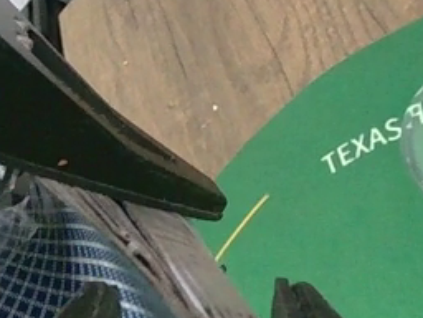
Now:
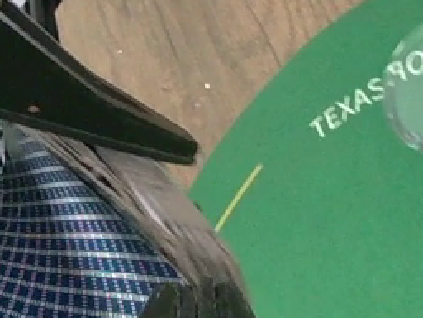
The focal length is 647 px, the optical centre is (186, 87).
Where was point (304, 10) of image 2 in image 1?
[321, 40]
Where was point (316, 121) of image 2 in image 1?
[328, 156]
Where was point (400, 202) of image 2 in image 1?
[412, 249]
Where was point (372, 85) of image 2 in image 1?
[389, 125]
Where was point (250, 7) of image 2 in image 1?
[264, 31]
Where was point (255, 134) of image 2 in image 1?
[263, 163]
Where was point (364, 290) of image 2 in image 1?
out of view
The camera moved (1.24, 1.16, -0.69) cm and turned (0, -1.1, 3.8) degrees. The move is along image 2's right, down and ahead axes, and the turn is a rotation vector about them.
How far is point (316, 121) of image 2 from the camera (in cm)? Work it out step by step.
Match in image 1: (328, 156)
Lens distortion: small
Without the rotation = (328, 156) rotated by (0, 1.1, -3.8) degrees = (345, 146)
Shift in x = 345 - 316 = 29 px
Pixels from centre = 345 - 186 = 159 px
Depth = (focal length * move right - pixels from centre * move ahead) / shift = (647 * 1.24 - 159 * (-0.69)) / 29 = (802.28 - (-109.71)) / 29 = 911.99 / 29 = 31.4 cm
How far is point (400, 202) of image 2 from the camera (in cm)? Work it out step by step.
Match in image 1: (412, 249)
Lens distortion: small
Without the rotation = (412, 249) rotated by (0, 1.1, -3.8) degrees = (436, 234)
Shift in x = 436 - 400 = 36 px
Pixels from centre = 436 - 186 = 250 px
Depth = (focal length * move right - pixels from centre * move ahead) / shift = (647 * 1.24 - 250 * (-0.69)) / 36 = (802.28 - (-172.5)) / 36 = 974.78 / 36 = 27.1 cm
